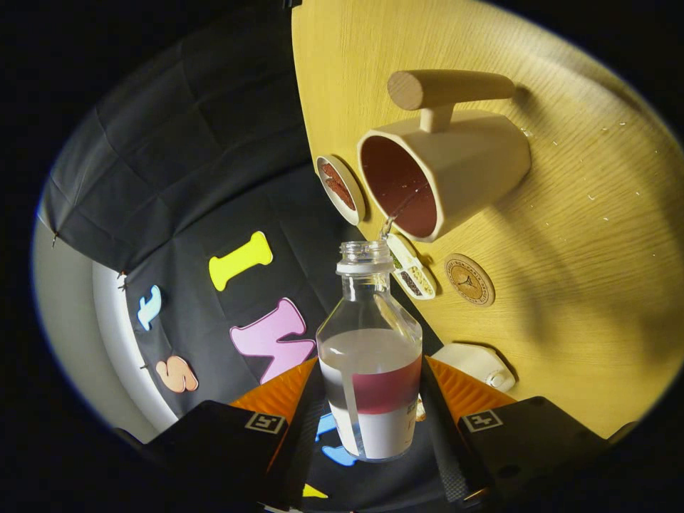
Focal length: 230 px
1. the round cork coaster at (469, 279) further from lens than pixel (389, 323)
yes
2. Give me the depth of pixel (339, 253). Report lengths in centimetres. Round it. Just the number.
78
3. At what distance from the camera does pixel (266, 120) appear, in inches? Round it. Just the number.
30
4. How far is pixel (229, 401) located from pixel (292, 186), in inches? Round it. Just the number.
40
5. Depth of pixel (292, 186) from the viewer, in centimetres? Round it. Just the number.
94
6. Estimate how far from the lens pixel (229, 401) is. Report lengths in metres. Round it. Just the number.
0.63
